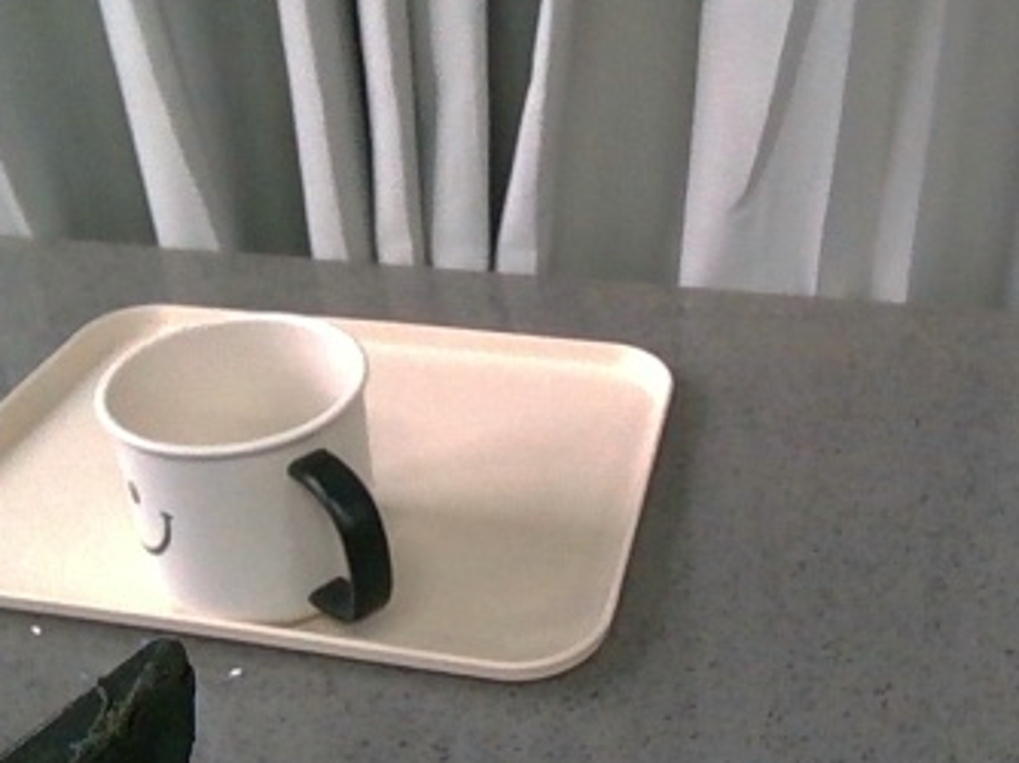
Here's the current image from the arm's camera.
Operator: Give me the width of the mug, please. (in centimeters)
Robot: 8.2 centimetres
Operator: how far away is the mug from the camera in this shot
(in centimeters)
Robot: 48.3 centimetres
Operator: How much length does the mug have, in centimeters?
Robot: 11.5 centimetres
